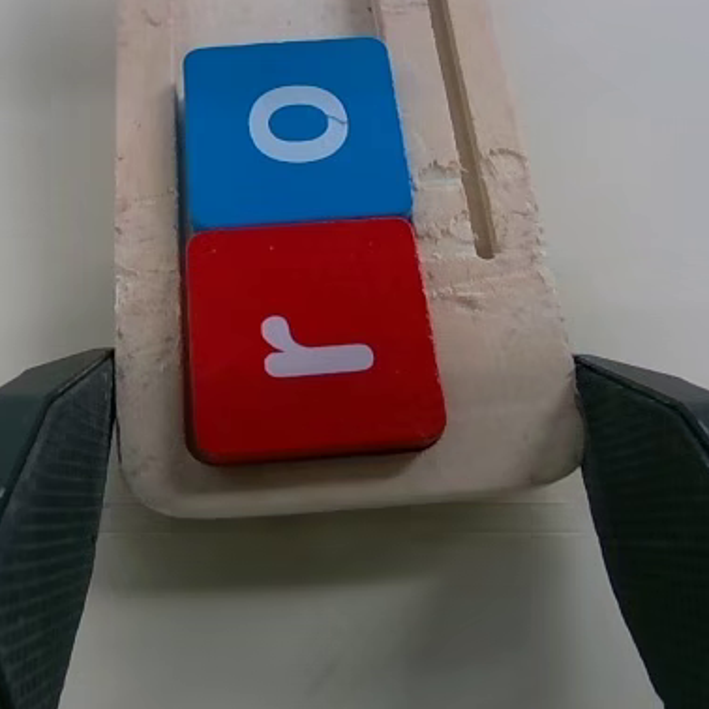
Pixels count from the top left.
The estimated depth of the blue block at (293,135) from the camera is 107 mm.
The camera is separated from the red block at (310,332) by 94 mm.
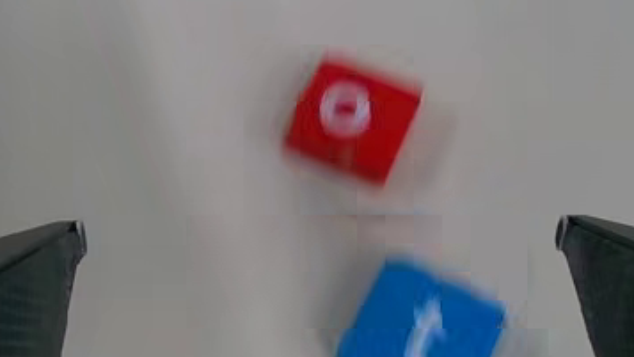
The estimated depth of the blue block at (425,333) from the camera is 169 mm.
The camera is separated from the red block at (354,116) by 205 mm.
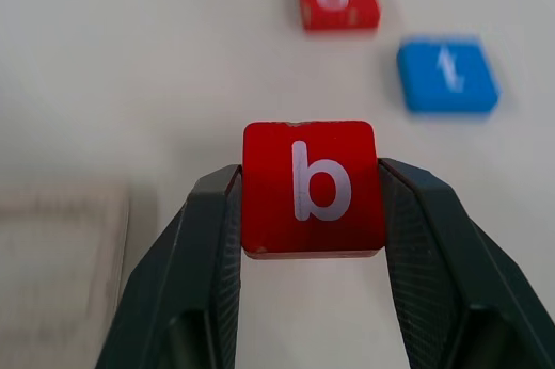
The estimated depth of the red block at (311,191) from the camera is 98 mm.
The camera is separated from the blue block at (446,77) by 160 mm.
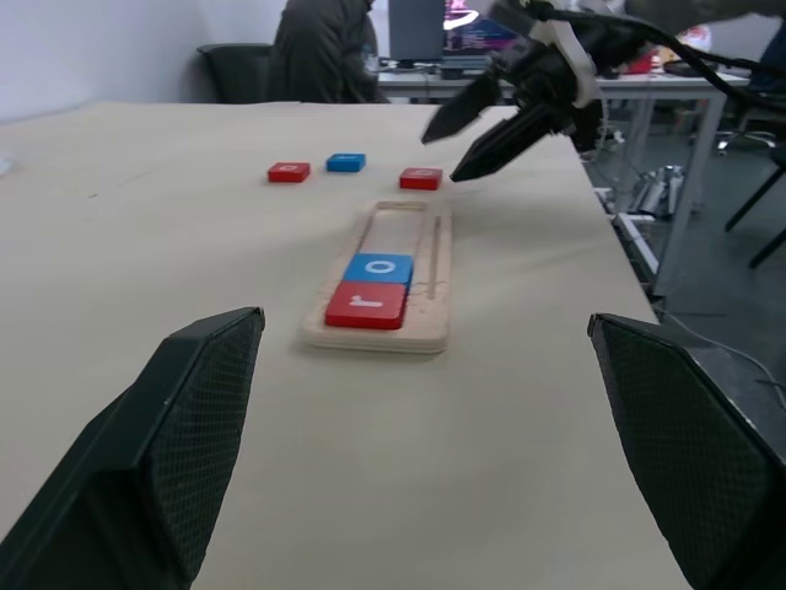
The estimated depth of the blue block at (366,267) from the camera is 250 mm.
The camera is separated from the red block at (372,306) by 219 mm.
